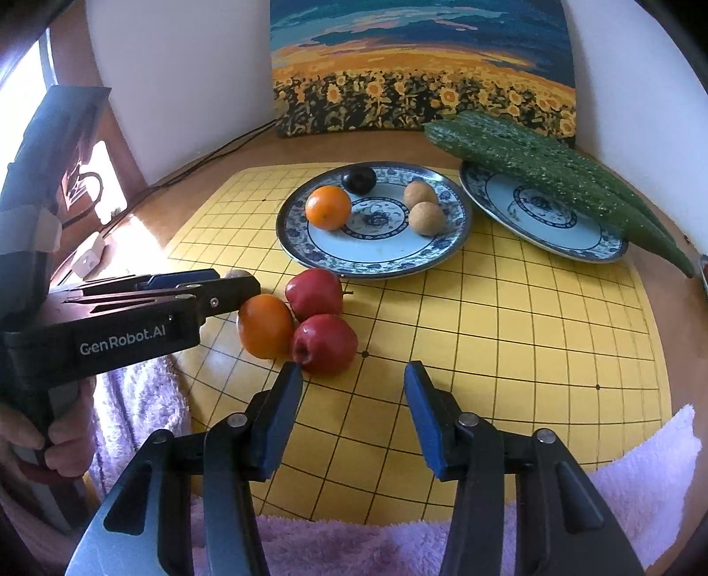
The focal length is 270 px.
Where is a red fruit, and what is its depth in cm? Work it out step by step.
Location: (325, 343)
Opposite edges: (300, 324), (349, 365)
Span in pixels = √((349 - 300)² + (365 - 324)²) = 64 px
True span ≈ 2.9 cm
Distance = focal length × true span / span in pixels = 270 × 2.9 / 64 = 12.2 cm
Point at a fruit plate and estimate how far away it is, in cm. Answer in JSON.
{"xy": [377, 244], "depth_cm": 18.5}
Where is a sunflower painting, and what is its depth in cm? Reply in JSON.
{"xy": [352, 64], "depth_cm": 29.7}
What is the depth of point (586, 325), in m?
0.129
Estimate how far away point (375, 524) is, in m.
0.088
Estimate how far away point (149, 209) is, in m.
0.327
